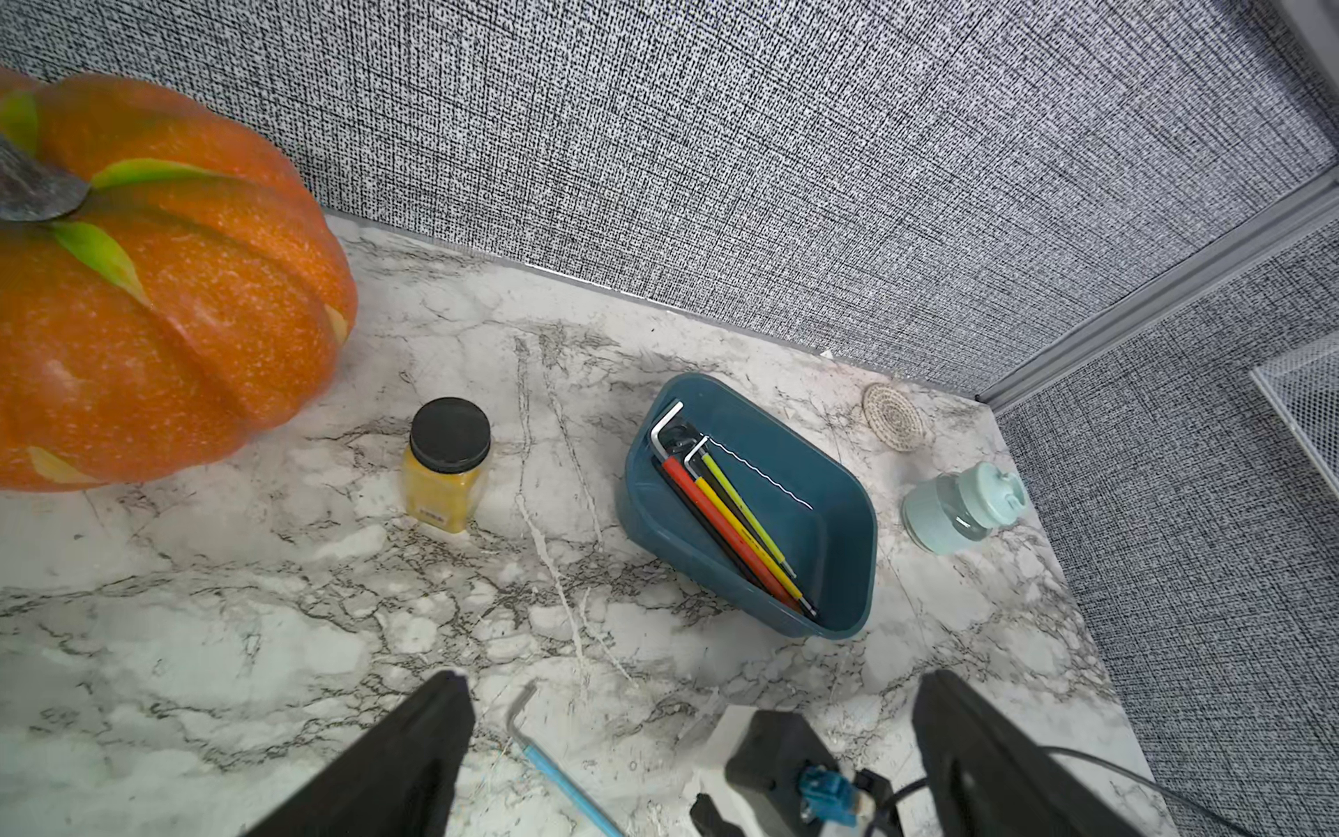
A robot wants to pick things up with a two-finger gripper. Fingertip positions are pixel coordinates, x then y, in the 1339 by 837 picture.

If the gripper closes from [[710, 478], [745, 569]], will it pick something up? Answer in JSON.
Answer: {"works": false, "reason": "too_narrow"}

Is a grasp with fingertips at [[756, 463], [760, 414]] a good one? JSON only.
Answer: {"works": true}

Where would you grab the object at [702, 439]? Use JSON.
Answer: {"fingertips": [[720, 559], [742, 482]]}

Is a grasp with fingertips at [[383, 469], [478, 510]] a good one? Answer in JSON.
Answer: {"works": false, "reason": "slips"}

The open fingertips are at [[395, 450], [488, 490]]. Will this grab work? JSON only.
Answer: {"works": true}

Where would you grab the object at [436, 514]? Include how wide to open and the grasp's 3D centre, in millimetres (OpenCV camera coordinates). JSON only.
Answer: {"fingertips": [[386, 452], [502, 460]], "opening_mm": 66, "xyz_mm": [-148, 18, 293]}

